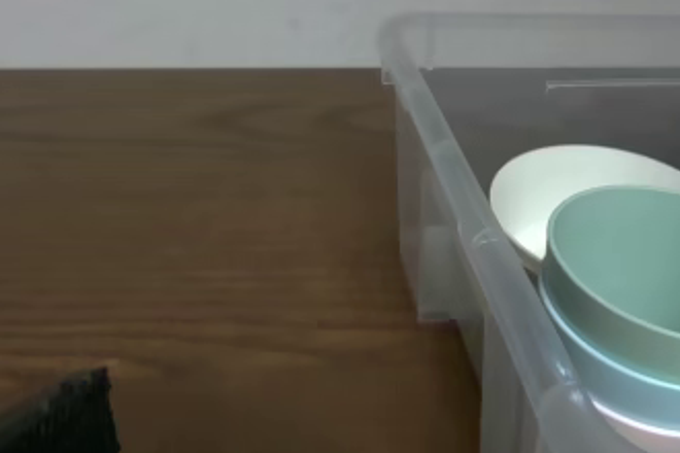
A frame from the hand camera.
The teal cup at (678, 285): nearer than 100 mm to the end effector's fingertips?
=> No
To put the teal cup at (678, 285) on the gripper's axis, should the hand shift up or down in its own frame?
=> Down
